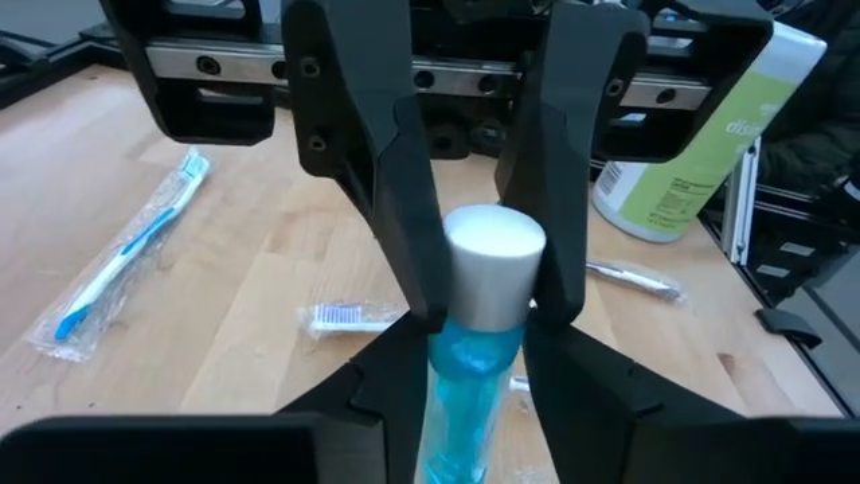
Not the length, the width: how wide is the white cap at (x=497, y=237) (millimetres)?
18 millimetres

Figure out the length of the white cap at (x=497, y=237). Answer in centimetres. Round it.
3 centimetres

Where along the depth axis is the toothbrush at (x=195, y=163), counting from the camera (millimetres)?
357 millimetres

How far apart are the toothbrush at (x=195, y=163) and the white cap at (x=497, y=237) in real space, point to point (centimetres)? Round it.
35 centimetres

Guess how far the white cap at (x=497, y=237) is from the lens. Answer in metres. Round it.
0.09 metres

